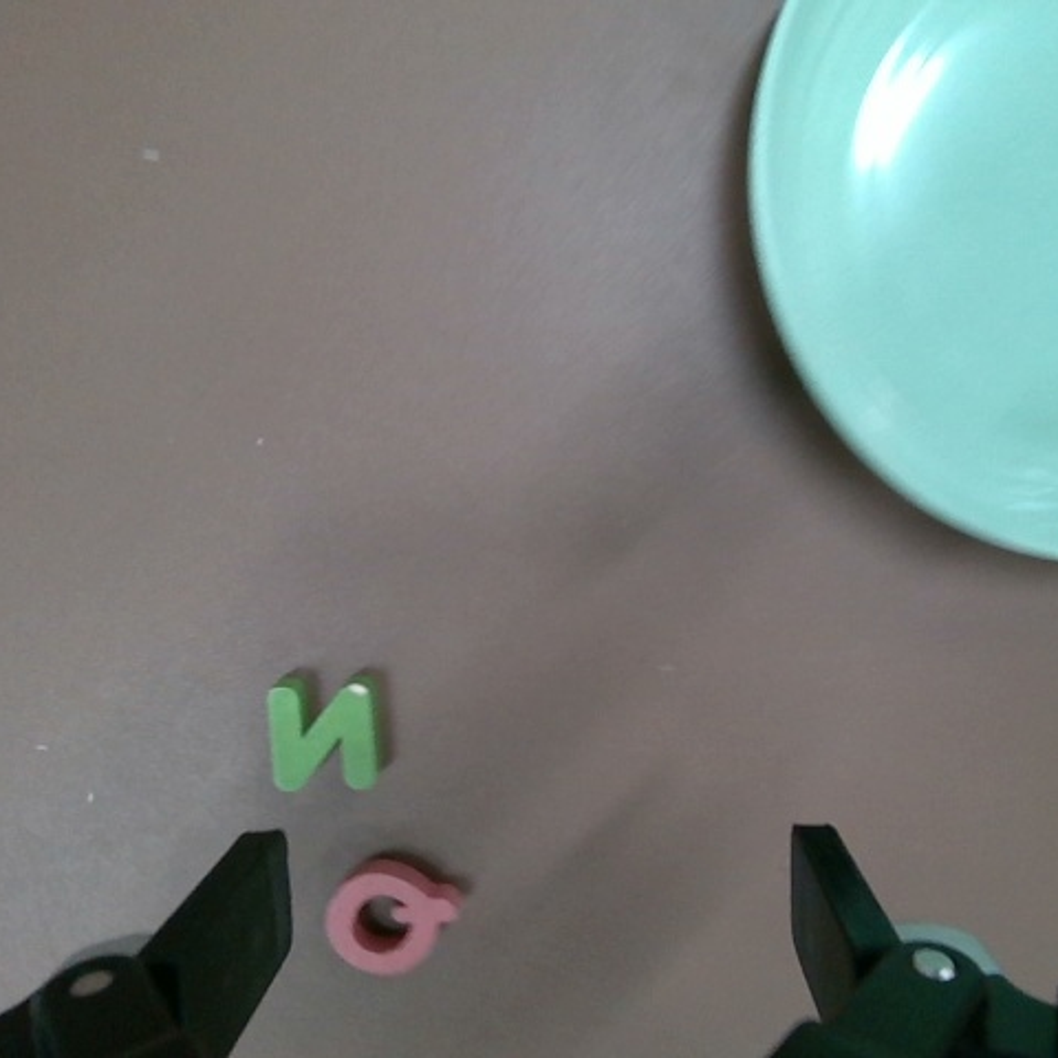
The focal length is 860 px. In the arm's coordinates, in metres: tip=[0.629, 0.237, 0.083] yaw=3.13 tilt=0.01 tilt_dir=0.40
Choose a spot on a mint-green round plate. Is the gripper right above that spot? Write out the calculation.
Mint-green round plate: at (1032, 265)
Where the gripper would land: (558, 699)
Gap right in the picture ≈ 0.134 m
Gap up in the picture ≈ 0.122 m
Picture right, in the arm's axes = (cos(yaw), sin(yaw)) = (cos(3.13), sin(3.13)) = (-1.000, 0.012)
Picture up, in the arm's axes = (-sin(yaw), cos(yaw)) = (-0.012, -1.000)
Move = gap right * picture right + gap up * picture up = 0.134 * (-1.000, 0.012) + 0.122 * (-0.012, -1.000) = (-0.135, -0.120) m
Goal = tip + move = (0.629, 0.237) + (-0.135, -0.120) = (0.494, 0.117) m
Length of the move = sqrt((-0.135)^2 + (-0.120)^2) = 0.181 m
Lined up (within 0.02 m)? 0.181 >= 0.02, so no
